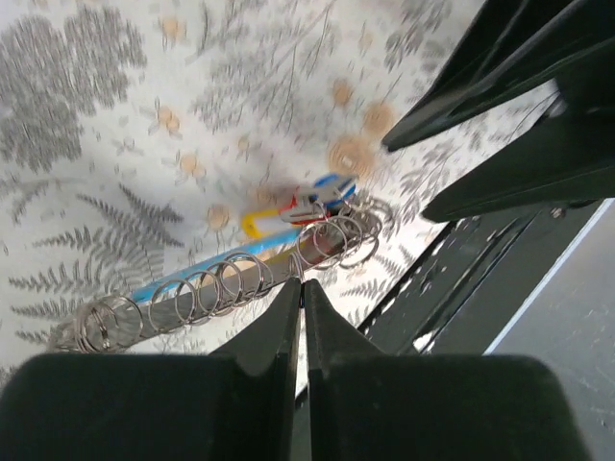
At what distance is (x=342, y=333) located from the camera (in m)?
0.089

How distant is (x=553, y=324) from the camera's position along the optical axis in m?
0.395

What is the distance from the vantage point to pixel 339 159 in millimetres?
305

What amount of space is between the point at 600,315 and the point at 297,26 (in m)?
0.438

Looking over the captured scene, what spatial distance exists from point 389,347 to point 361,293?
2.39 inches

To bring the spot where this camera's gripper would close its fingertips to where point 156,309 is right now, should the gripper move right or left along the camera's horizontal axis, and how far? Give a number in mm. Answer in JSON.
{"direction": "left", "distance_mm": 55}

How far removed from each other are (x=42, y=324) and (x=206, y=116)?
0.185 metres

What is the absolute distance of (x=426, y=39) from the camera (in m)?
0.314

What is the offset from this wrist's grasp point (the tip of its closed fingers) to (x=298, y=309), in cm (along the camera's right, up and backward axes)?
(0.0, -0.5, 3.1)

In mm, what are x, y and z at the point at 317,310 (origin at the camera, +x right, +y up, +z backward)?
(2, -21, -105)

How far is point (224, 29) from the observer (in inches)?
10.51

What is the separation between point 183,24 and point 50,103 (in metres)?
0.103

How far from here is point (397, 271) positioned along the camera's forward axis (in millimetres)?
334

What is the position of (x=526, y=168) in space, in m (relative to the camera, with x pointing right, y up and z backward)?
(0.080, 0.025, -0.136)

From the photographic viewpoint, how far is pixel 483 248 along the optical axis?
358 millimetres

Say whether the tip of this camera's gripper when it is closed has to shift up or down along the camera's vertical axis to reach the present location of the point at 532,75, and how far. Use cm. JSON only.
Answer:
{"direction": "up", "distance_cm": 6.6}

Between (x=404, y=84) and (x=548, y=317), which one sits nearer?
(x=404, y=84)

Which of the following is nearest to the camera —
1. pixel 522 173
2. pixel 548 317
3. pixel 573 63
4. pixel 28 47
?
pixel 573 63

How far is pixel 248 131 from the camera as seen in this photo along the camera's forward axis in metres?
0.281

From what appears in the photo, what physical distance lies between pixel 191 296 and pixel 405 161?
0.772 feet

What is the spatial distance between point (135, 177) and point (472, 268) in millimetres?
303

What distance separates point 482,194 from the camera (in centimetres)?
13.9

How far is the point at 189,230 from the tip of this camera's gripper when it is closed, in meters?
0.156

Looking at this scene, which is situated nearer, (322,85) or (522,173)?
(522,173)

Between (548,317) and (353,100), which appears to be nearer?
(353,100)

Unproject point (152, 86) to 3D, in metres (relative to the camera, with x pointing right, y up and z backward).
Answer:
(-0.110, 0.103, -0.258)

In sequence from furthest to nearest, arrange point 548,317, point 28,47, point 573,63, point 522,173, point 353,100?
1. point 548,317
2. point 353,100
3. point 28,47
4. point 522,173
5. point 573,63
